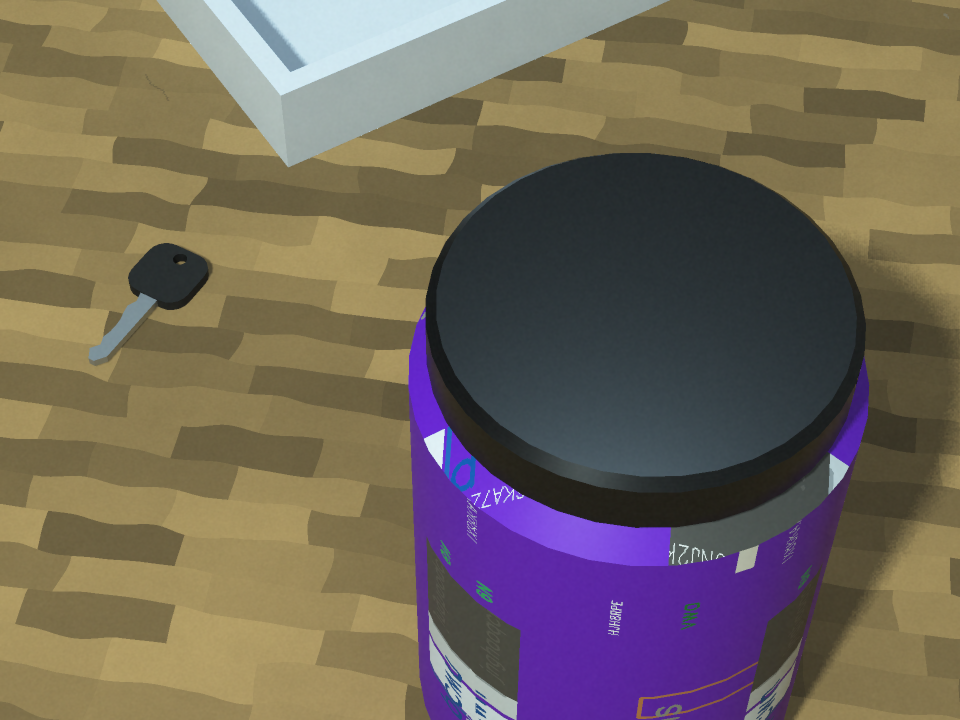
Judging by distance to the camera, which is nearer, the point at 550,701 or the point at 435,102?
the point at 550,701

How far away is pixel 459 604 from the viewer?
38.5 centimetres

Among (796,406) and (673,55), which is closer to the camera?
(796,406)

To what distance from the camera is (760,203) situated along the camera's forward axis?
370 millimetres

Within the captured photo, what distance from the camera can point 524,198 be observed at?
0.370 m

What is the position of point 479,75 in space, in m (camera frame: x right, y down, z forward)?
(0.000, -0.087, 0.586)

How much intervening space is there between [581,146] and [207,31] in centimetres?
11.8

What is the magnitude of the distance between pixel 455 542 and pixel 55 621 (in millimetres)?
146

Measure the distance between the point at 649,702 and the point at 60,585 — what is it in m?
0.168

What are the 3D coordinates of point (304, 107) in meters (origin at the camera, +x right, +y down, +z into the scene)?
(-0.050, -0.073, 0.553)

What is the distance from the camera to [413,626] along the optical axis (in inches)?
18.55

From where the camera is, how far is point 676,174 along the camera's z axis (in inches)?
14.74

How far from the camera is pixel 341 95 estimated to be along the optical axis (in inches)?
21.96

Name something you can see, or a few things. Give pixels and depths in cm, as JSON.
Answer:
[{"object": "key", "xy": [154, 291], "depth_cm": 53.3}]

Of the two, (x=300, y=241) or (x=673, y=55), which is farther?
(x=673, y=55)

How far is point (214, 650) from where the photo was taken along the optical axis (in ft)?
1.531

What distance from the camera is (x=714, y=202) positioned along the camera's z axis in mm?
370
